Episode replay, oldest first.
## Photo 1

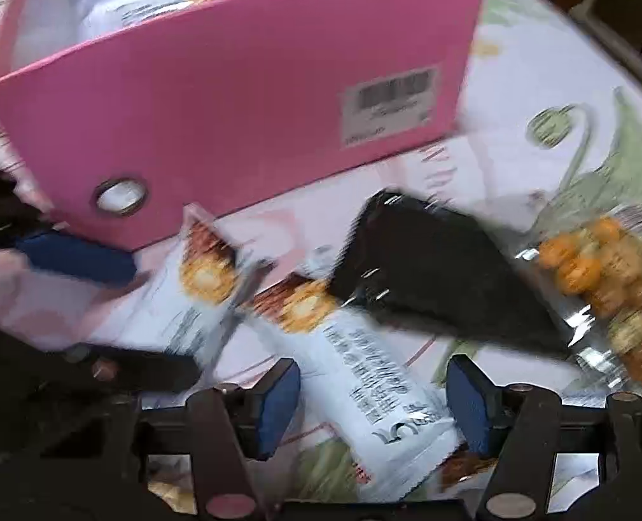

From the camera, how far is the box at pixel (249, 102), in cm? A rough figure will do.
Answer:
18 centimeters, roughly.
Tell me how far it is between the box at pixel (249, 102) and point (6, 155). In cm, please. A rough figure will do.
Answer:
Somewhere around 21 centimeters.
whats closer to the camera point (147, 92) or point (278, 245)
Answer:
It looks like point (147, 92) is nearer.
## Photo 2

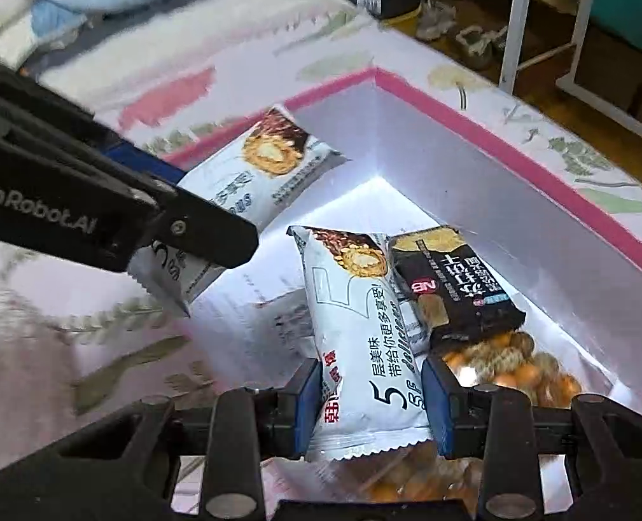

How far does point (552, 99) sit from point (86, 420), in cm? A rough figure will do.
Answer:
I'd say 130 centimeters.
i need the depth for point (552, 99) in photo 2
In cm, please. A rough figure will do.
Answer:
115 centimeters or so.
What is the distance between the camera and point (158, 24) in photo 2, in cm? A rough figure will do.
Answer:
It's 71 centimeters away.
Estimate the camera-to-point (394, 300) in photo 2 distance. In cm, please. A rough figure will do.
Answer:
It's roughly 16 centimeters from the lens.
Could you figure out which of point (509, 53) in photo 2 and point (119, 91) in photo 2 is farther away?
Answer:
Point (509, 53) in photo 2.
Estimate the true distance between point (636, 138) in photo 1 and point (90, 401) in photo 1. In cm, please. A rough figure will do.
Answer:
About 33 centimeters apart.
